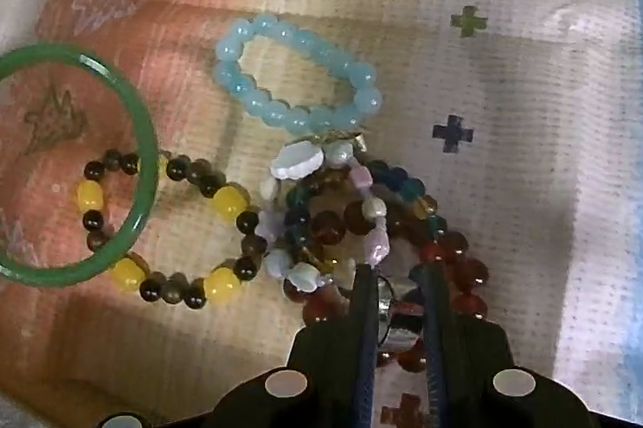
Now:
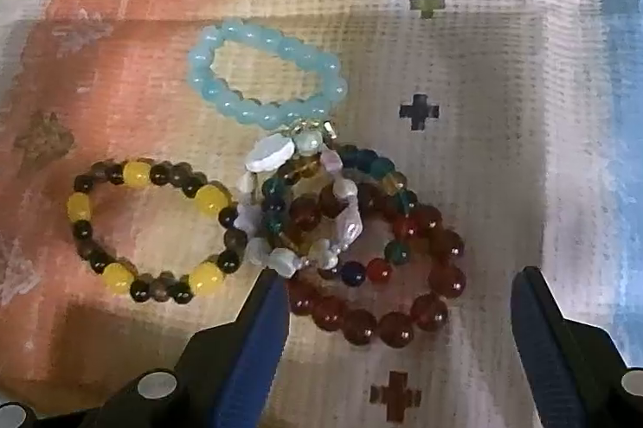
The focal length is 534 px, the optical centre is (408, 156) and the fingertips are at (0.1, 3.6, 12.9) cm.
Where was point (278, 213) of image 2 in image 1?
[303, 225]
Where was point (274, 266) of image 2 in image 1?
[294, 281]
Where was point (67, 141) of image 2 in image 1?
[79, 123]
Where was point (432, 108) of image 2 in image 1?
[466, 132]
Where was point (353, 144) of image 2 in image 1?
[383, 160]
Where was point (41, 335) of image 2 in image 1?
[39, 325]
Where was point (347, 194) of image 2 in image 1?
[376, 214]
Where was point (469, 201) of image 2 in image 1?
[496, 232]
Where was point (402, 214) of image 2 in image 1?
[431, 239]
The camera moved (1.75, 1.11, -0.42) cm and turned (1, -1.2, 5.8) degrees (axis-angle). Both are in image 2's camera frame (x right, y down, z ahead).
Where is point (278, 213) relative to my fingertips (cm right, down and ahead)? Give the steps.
Same point in image 1: (303, 225)
Lens distortion: small
Corrected for the turn = (303, 225) rotated by (-1, 1.2, -5.8) degrees = (322, 244)
Shift in x = 322 − 278 = 44 px
Pixels from centre = 322 − 408 = -86 px
Depth = (focal length × move right − pixels from centre × move ahead) ÷ shift = (534 × 1.75 − (-86) × (-0.42)) ÷ 44 = (934.5 − 36.12) ÷ 44 = 898.38 ÷ 44 = 20.4 cm
Right of the camera = (x − centre x) × depth ÷ focal length = (278 − 408) × 20.4 ÷ 534 = -5.0 cm
Down from the camera = (y − centre y) × depth ÷ focal length = (213 − 156) × 20.4 ÷ 534 = 2.2 cm
From the fingertips = (right, down, depth) − fingertips = (-5.0, 2.2, 20.4) − (0.1, 3.6, 12.9) = (-5.1, -1.4, 7.5) cm
Between the fingers? no
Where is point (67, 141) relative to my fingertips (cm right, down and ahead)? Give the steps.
Same point in image 1: (79, 123)
Lens distortion: too large to triangulate
Depth by eye ≈ 22.4 cm
Right of the camera ≈ -16.8 cm
Down from the camera ≈ -0.8 cm
From the fingertips = (right, down, depth) − fingertips = (-16.8, -0.8, 22.4) − (0.1, 3.6, 12.9) = (-16.9, -4.4, 9.5) cm
Between the fingers? no
